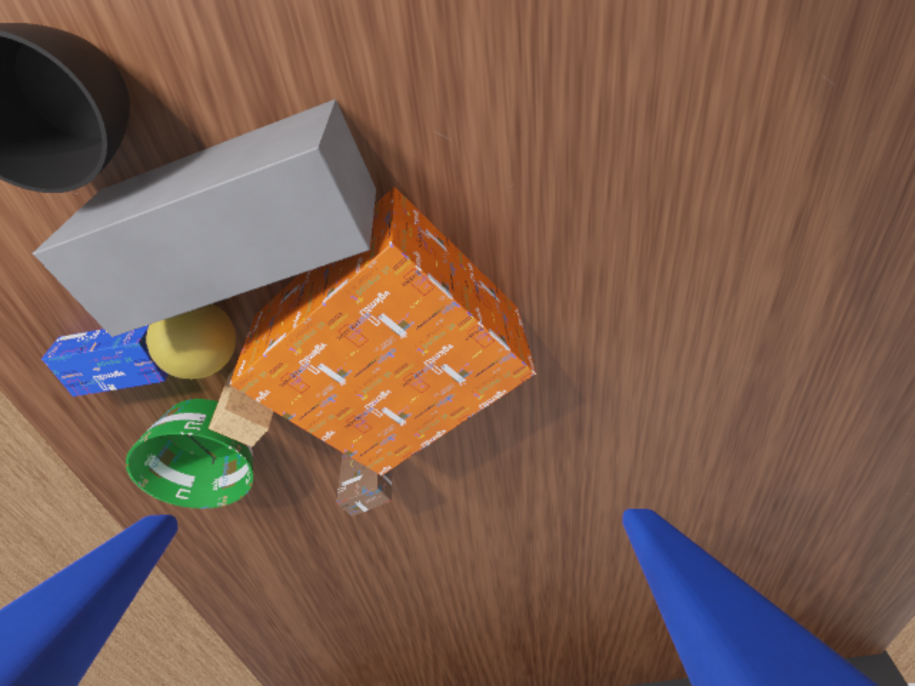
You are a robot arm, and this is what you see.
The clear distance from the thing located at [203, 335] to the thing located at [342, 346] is 1.1 cm.
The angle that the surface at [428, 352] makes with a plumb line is 90 deg.
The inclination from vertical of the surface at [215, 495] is 13 deg.
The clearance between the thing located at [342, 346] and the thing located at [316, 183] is 0.8 cm.
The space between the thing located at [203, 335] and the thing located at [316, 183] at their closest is 2.2 cm.
